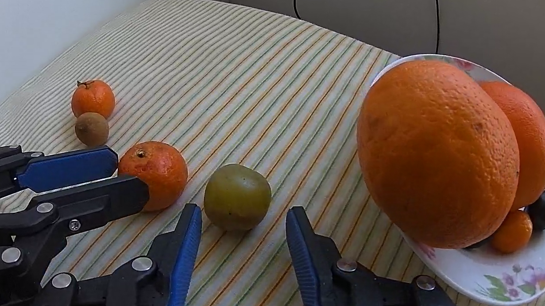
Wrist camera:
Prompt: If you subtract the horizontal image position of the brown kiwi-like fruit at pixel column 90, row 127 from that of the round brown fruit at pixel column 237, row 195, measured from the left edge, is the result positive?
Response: Yes

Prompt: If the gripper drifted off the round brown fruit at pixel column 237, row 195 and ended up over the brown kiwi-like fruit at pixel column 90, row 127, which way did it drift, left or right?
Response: Left

